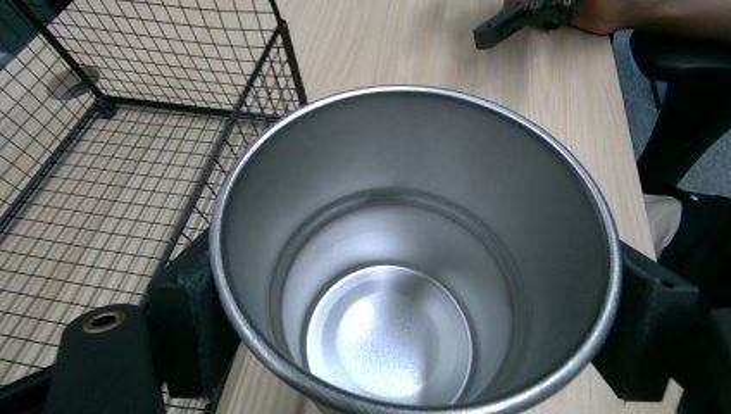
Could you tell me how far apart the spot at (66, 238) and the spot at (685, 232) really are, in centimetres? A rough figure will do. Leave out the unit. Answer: 52
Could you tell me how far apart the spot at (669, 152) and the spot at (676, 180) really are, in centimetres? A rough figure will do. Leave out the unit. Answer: 7
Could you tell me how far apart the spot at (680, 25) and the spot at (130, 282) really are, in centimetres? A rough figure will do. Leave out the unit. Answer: 52
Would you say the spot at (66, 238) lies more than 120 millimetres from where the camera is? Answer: Yes
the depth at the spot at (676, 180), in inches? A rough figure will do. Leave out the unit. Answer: 20
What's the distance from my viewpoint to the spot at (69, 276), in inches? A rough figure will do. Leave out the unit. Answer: 10
